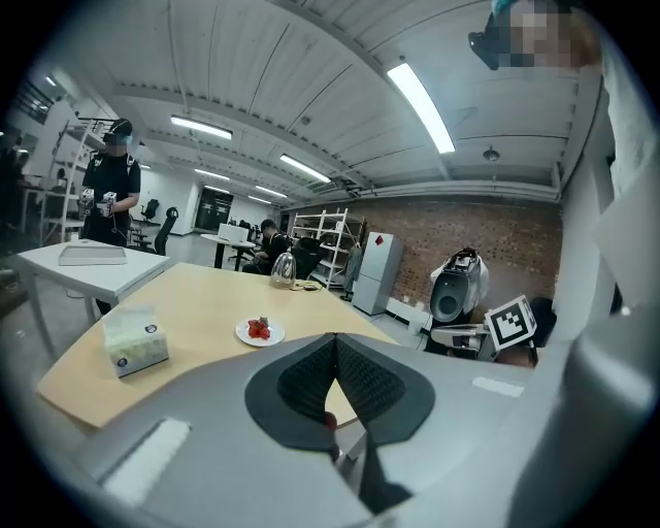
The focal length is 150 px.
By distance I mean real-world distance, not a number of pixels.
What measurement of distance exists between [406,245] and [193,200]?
22.434 ft

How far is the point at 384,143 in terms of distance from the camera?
209.0 cm

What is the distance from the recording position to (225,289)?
2.132 ft

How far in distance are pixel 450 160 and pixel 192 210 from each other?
7370mm

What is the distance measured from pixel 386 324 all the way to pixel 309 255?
73.62 inches

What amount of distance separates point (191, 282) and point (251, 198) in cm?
521.2

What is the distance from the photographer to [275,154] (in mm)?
3146

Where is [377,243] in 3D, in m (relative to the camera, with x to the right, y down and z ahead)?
(0.838, -0.283, 2.748)

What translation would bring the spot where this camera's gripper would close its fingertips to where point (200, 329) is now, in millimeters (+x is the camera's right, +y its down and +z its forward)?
(-385, 149, 238)

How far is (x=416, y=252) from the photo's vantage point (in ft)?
9.01

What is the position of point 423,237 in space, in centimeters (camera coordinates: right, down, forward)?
(172.6, -41.1, 267.6)

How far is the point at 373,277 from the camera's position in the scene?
2.72 meters

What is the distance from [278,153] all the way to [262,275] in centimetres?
336.2

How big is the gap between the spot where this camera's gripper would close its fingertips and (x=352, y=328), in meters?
0.58

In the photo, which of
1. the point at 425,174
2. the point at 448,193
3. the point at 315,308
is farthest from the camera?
the point at 425,174

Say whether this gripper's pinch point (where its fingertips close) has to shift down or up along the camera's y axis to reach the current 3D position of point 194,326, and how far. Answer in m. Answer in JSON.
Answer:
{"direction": "down", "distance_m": 0.143}

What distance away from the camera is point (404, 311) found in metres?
2.73

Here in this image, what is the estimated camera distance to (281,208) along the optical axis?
530.7 cm

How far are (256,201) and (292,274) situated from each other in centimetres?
508.6

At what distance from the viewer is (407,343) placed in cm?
197.7

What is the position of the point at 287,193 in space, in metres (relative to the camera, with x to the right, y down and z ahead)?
(-1.581, -2.355, 5.181)

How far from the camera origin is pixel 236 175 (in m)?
4.46

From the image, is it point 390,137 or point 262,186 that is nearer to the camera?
point 390,137

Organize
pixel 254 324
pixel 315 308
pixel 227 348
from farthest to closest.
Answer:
pixel 315 308
pixel 254 324
pixel 227 348

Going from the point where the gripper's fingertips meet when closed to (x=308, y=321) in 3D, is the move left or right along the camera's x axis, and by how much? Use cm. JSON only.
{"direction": "left", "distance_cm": 10.1}

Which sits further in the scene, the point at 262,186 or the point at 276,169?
the point at 262,186

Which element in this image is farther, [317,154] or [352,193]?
[352,193]
